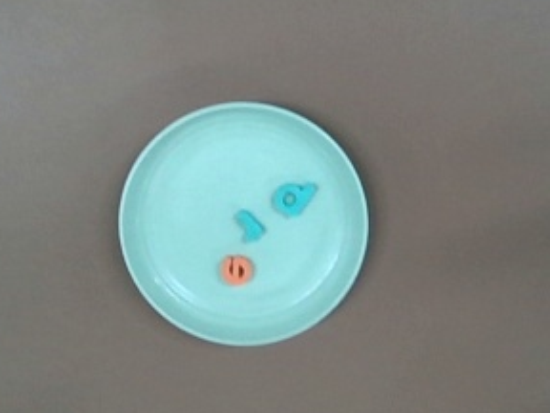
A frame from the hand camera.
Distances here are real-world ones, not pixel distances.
The distance of pixel (484, 73) from pixel (295, 127) is about 6.2 inches.
The distance of pixel (83, 239) from pixel (23, 31) is about 6.9 inches.
The distance of pixel (33, 293) from pixel (340, 283) is about 10.3 inches.
